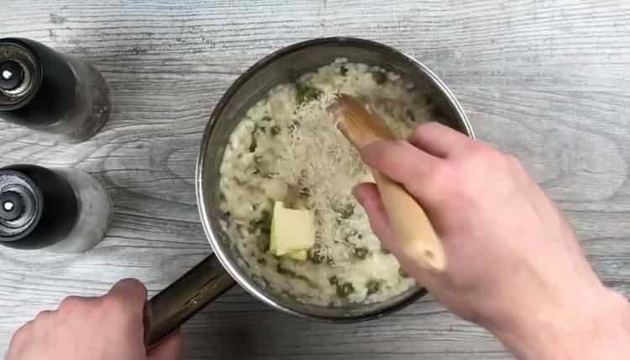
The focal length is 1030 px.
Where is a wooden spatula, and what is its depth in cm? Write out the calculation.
Location: (391, 190)
Edge pixels: (342, 94), (436, 271)
Size in pixels = sqrt((436 - 342)^2 + (271 - 94)^2) = 200 px
Physical size ≈ 12.0 cm
Distance from the camera = focal length * physical size / size in pixels = 1030 * 12.0 / 200 = 61.8 cm
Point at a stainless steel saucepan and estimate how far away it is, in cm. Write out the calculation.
Location: (208, 183)
Edge pixels: (150, 345), (372, 42)
Size in pixels = sqrt((372 - 150)^2 + (345 - 42)^2) = 376 px
Physical size ≈ 28.0 cm
Distance from the camera = focal length * physical size / size in pixels = 1030 * 28.0 / 376 = 76.7 cm
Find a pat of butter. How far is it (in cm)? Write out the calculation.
Location: (291, 232)
Edge pixels: (290, 209), (293, 258)
Size in pixels = sqrt((293 - 290)^2 + (258 - 209)^2) = 49 px
Physical size ≈ 3.8 cm
Distance from the camera = focal length * physical size / size in pixels = 1030 * 3.8 / 49 = 79.9 cm
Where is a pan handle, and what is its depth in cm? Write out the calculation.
Location: (185, 299)
Edge pixels: (144, 332), (223, 267)
Size in pixels = sqrt((223 - 144)^2 + (332 - 267)^2) = 102 px
Physical size ≈ 7.5 cm
Distance from the camera = focal length * physical size / size in pixels = 1030 * 7.5 / 102 = 75.7 cm
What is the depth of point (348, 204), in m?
0.806
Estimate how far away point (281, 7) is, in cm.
86.7
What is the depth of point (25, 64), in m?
0.798
